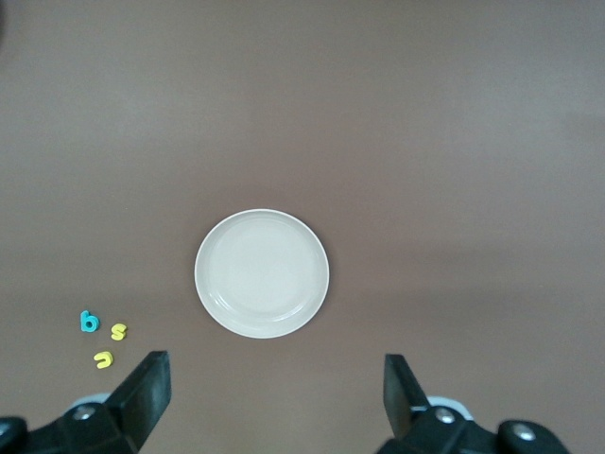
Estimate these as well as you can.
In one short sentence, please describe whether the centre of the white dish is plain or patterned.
The centre of the white dish is plain.
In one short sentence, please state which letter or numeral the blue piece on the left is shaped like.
The blue piece is shaped like a lowercase letter b or the numeral 6.
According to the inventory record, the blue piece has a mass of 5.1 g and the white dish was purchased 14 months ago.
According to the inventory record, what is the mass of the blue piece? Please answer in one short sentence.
The blue piece has a mass of 5.1 g.
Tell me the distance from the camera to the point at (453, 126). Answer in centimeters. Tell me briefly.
It's roughly 52.6 cm from the lens.
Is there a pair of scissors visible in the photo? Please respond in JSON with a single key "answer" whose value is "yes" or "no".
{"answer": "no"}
